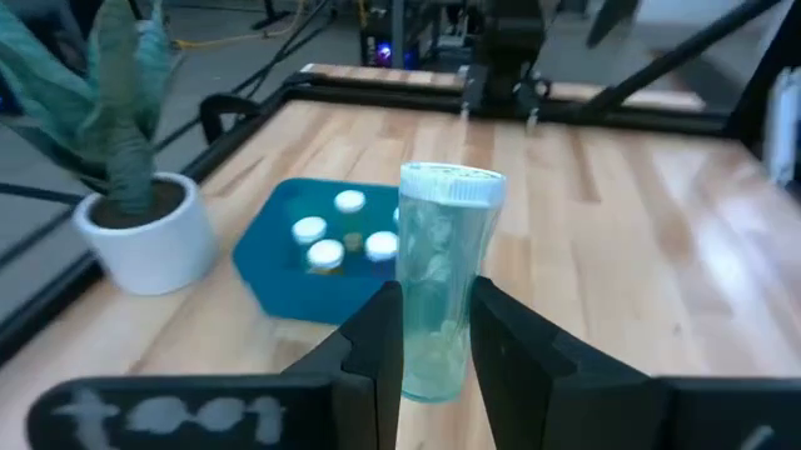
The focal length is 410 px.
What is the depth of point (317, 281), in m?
0.306
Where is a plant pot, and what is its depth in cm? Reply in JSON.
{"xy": [152, 238], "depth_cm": 33.4}
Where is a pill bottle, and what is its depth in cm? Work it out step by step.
Pixel: (323, 254)
Edge pixels: (307, 256), (343, 256)
Apparent span = 343 - 307 = 36 px
True span ≈ 2.9 cm
Distance from the camera = focal length * true span / apparent span = 410 * 2.9 / 36 = 33.0 cm
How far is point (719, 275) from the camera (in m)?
0.398
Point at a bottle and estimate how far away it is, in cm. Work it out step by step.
Pixel: (438, 294)
Edge pixels: (439, 402), (454, 165)
Apparent span = sqrt((454 - 439)^2 + (402 - 165)^2) = 237 px
True span ≈ 6.6 cm
Distance from the camera = focal length * true span / apparent span = 410 * 6.6 / 237 = 11.4 cm
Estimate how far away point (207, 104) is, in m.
0.629
